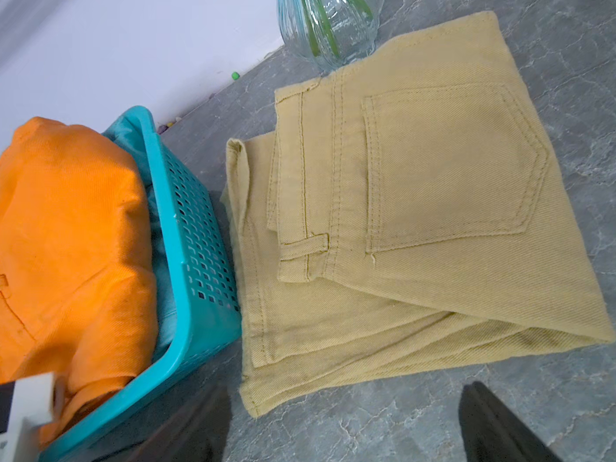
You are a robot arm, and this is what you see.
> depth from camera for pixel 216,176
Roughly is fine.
roughly 40 cm
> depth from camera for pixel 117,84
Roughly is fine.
roughly 44 cm
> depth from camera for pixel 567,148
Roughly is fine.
roughly 21 cm
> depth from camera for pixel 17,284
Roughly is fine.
roughly 31 cm
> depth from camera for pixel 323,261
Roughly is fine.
roughly 25 cm
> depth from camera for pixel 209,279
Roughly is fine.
roughly 25 cm
